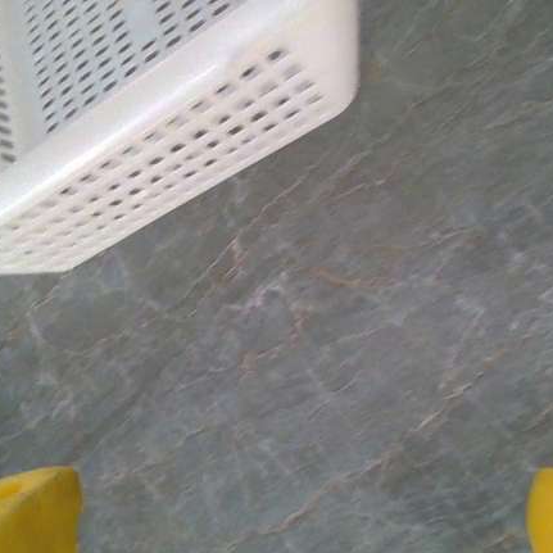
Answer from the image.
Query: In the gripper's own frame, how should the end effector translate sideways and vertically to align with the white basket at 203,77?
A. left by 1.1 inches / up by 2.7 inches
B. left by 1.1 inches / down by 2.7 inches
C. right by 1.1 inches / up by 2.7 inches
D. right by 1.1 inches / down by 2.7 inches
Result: A.
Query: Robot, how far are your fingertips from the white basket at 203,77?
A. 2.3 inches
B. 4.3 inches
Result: B.
